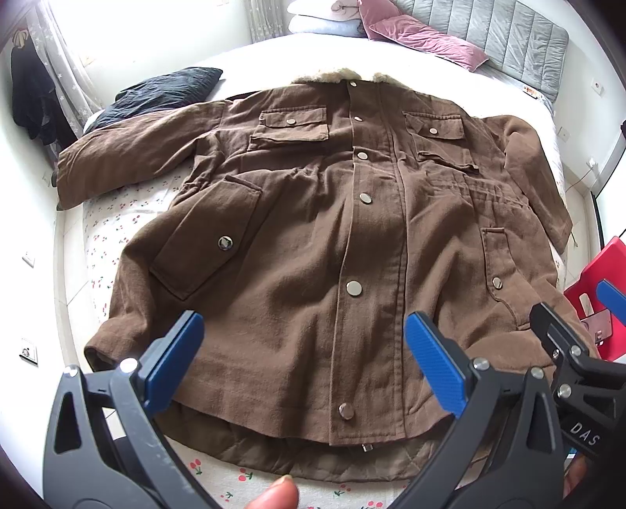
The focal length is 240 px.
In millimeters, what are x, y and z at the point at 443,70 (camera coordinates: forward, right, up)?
(690, 595, 749)

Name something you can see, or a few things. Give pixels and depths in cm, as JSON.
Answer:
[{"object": "bed", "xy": [117, 219], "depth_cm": 31.0}, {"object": "dark cushion", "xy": [164, 92], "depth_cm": 46.7}, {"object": "large brown coat", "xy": [313, 235], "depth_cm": 27.4}]

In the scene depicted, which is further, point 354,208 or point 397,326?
point 354,208

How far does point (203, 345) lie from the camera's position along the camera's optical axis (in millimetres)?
192

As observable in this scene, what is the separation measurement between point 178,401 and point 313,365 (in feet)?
0.420

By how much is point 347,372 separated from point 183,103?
2.109ft

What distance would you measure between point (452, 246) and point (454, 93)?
626mm

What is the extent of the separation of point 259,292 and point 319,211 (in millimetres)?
127

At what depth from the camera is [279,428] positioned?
0.494 feet

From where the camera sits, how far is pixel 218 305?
22.8 centimetres

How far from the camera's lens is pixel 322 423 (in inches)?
6.25

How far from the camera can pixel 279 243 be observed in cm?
27.4

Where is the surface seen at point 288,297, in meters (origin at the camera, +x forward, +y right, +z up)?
(0.234, -0.015, -0.051)

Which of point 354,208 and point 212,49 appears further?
point 212,49

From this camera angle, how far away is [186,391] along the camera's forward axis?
165 mm

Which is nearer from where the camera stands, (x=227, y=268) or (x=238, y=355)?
(x=238, y=355)

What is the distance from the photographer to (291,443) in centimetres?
15.8

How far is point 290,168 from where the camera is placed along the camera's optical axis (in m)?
0.345
